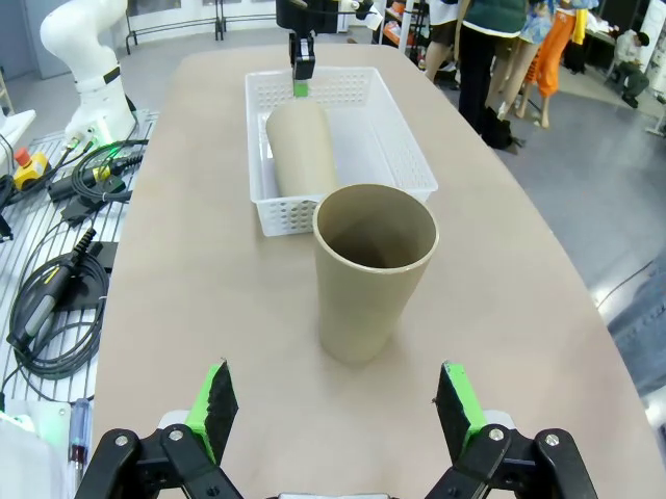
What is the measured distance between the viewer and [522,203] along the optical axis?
52.8 cm

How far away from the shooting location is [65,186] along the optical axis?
2.153 ft

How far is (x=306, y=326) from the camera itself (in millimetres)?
377

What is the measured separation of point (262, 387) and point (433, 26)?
2381 millimetres

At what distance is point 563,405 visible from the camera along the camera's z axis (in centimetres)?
33.0

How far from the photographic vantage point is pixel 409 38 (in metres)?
2.580

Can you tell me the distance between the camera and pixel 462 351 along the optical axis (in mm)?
368

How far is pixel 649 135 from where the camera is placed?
2.888 meters

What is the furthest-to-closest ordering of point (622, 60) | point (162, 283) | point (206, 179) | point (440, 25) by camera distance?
point (622, 60), point (440, 25), point (206, 179), point (162, 283)

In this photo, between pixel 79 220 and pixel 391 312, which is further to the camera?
pixel 79 220

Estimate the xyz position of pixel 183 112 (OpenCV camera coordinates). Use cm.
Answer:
(-28.6, -28.8, 63.6)

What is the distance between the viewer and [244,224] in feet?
1.512

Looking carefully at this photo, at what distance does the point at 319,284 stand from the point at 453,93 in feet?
9.502

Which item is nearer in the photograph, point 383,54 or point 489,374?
point 489,374

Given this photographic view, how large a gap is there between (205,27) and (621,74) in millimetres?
4920

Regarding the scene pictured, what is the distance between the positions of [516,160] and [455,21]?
0.936 m

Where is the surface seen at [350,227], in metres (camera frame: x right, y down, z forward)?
(0.012, -0.030, 0.298)
